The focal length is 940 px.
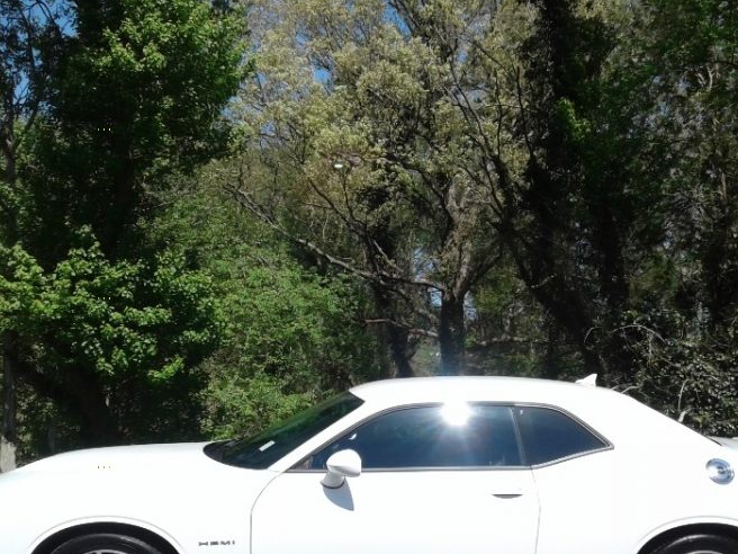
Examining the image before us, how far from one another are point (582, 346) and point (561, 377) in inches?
240

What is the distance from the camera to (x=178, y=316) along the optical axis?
14247 millimetres

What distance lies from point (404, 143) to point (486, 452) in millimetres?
19272

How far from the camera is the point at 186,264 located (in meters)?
14.7

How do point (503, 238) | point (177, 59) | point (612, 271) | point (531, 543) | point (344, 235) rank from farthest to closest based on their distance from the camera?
1. point (344, 235)
2. point (503, 238)
3. point (612, 271)
4. point (177, 59)
5. point (531, 543)

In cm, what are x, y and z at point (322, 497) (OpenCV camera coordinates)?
(-22, 105, 448)

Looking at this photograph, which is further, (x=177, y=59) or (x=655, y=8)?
(x=655, y=8)

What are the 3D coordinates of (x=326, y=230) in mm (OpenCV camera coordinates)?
(-1196, -1328, 26958)

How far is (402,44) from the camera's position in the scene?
77.3 ft

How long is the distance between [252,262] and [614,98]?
8.47 meters

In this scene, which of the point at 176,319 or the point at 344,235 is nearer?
the point at 176,319

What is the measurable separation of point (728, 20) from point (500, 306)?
11.4 metres

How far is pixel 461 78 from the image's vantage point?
23550 millimetres

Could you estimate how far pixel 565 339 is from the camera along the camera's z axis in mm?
21045

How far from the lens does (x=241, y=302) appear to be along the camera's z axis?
59.6 ft

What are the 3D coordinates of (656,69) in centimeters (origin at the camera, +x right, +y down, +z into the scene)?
(576, -416, 1870)

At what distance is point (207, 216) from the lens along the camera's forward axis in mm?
20649

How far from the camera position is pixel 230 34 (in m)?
13.5

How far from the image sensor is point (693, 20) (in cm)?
1857

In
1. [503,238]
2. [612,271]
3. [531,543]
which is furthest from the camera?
[503,238]

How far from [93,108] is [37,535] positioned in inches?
392

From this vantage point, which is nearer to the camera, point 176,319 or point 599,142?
point 176,319

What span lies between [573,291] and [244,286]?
6.66m
